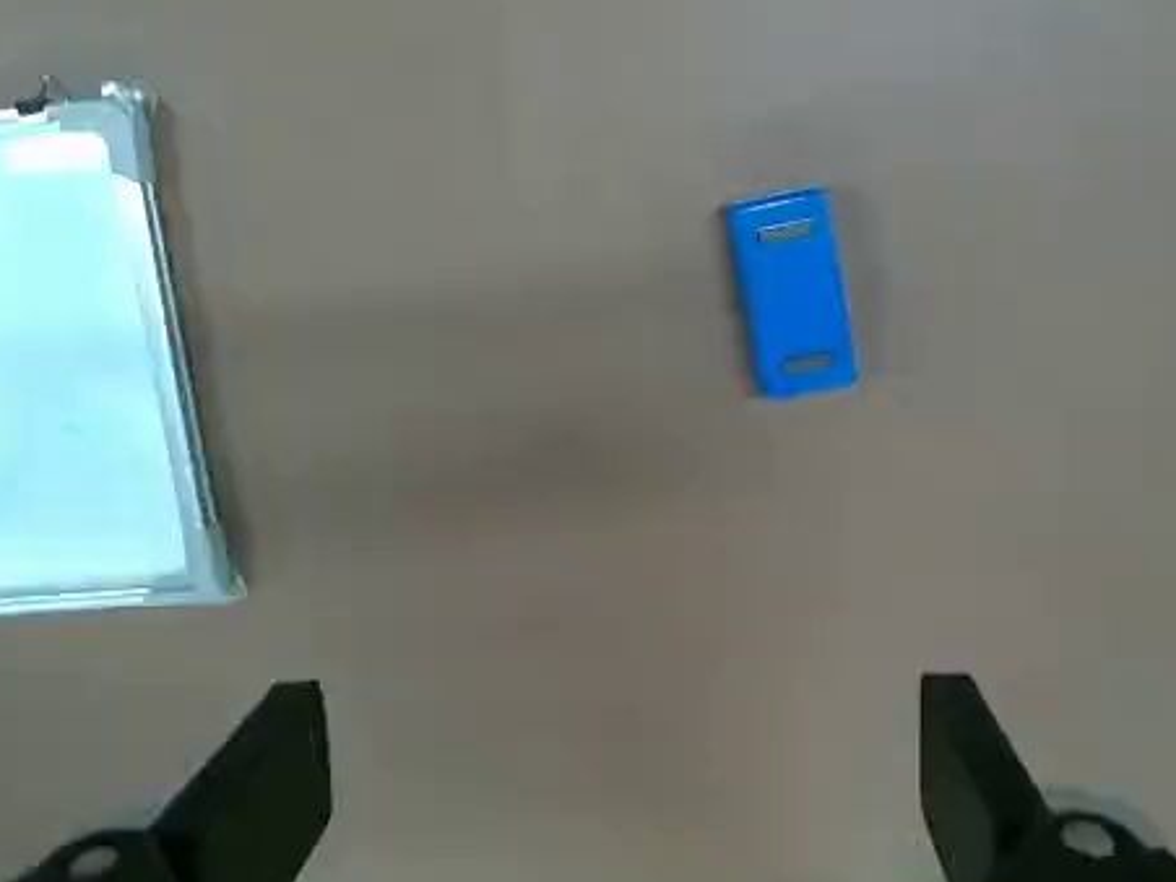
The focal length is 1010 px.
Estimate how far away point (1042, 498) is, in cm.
58.6
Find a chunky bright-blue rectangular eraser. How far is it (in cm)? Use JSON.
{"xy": [784, 253], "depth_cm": 53.4}
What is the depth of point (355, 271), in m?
0.57
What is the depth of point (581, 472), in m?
0.59
